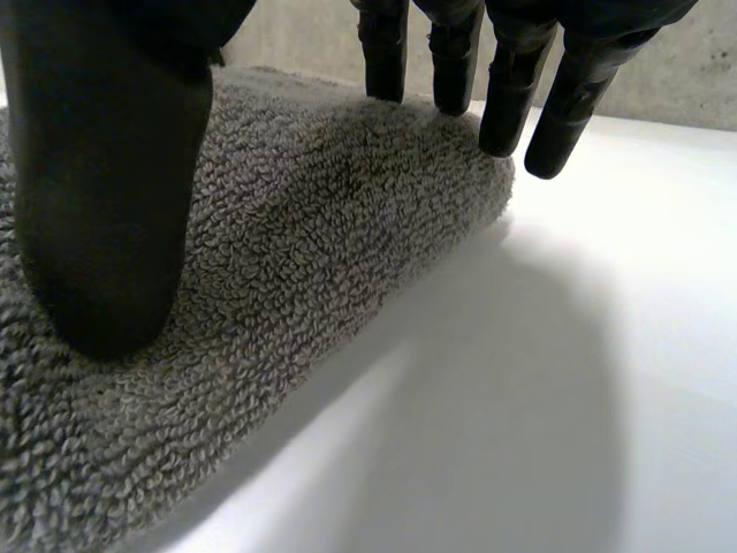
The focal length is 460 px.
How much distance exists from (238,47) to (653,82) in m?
0.69

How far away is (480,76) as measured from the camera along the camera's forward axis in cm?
63.5

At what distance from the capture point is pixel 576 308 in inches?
8.46

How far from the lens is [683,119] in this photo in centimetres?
53.3

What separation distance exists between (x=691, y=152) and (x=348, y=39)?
1.700 ft

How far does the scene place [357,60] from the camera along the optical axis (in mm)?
728

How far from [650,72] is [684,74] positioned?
3.5cm

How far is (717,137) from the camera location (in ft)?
1.57

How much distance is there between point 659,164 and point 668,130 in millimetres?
153

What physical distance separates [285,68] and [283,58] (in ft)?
0.06

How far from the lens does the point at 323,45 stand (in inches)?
29.54

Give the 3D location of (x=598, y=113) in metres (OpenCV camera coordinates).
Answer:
(0.300, -0.204, 0.577)

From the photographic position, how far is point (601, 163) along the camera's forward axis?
1.268ft

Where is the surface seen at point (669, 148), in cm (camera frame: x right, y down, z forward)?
(29.4, -12.0, 43.3)

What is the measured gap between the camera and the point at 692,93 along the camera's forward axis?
51.9 centimetres

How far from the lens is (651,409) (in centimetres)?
16.7

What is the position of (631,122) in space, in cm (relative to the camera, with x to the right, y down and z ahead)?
(31.5, -17.7, 53.0)

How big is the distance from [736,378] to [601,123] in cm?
41.8
